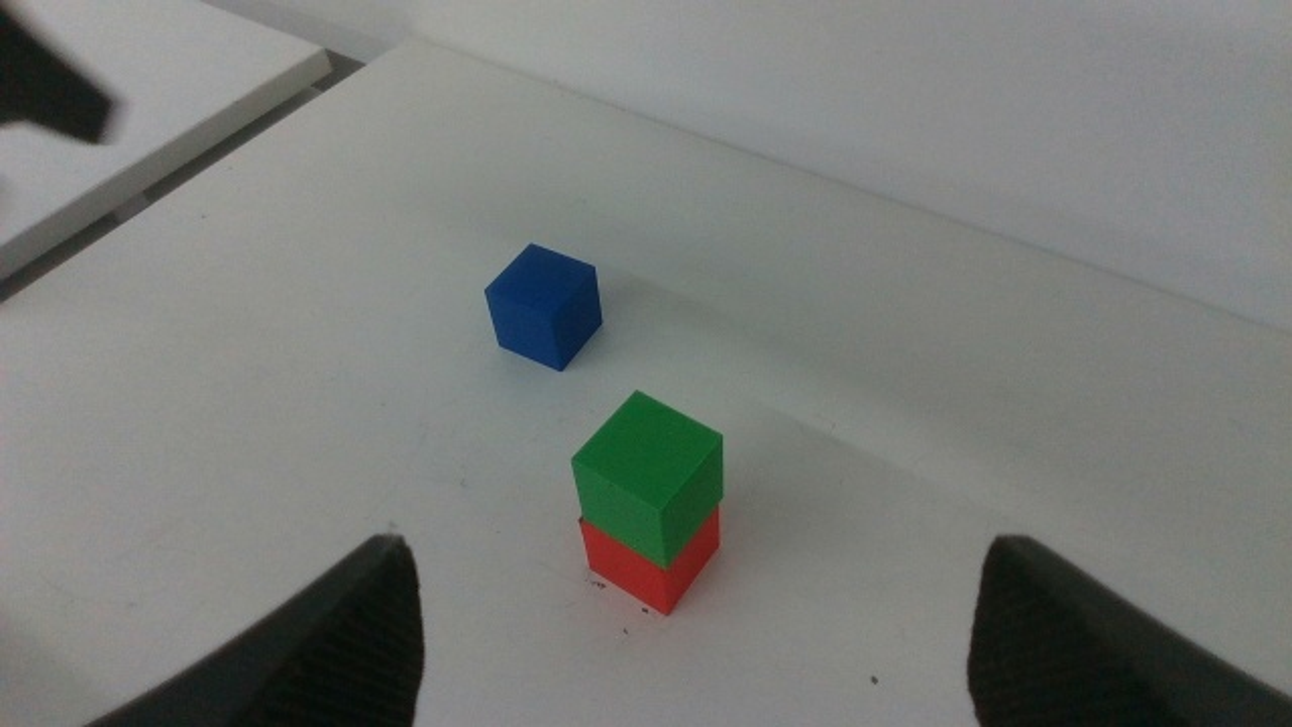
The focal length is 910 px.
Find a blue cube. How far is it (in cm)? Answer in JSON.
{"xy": [544, 305], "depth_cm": 53.8}
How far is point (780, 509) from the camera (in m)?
0.502
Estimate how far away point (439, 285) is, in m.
0.629
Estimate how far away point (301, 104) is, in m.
0.843
